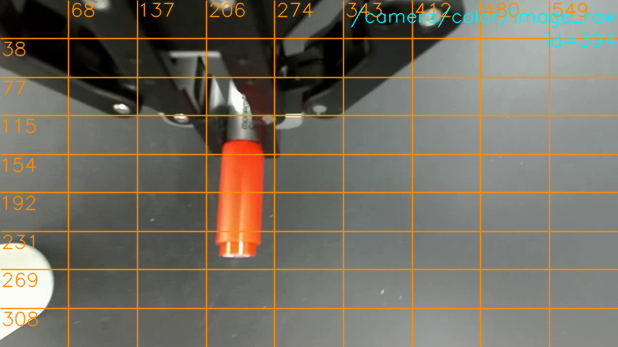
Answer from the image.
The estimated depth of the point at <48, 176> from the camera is 26.5 cm.
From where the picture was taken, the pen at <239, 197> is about 14.9 cm away.
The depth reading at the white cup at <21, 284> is 24.2 cm.
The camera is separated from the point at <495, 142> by 24.7 cm.
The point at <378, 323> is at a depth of 24.8 cm.
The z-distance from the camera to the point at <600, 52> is 24.4 cm.
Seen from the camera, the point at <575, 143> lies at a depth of 24.4 cm.
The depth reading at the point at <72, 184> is 26.4 cm.
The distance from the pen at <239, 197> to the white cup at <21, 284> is 20.2 cm.
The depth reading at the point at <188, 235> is 25.8 cm.
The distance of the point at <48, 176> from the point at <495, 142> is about 32.6 cm.
